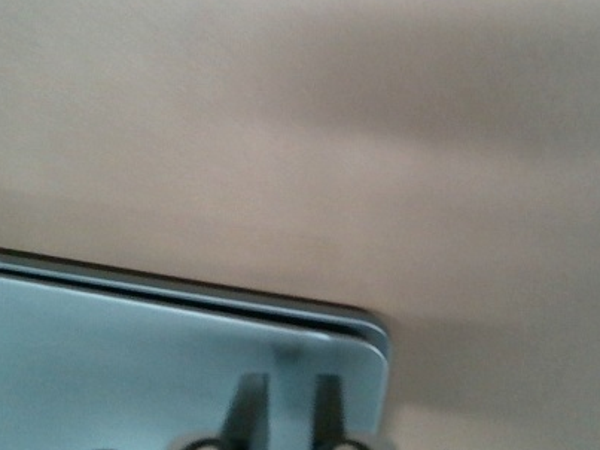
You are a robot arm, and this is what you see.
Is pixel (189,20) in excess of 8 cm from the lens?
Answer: yep
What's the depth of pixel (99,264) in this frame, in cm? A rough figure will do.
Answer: 19 cm
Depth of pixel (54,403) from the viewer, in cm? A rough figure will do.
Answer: 21 cm
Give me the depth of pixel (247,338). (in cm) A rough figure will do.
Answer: 18 cm
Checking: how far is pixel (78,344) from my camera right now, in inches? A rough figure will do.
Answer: 8 in
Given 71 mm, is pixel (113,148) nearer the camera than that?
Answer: nope
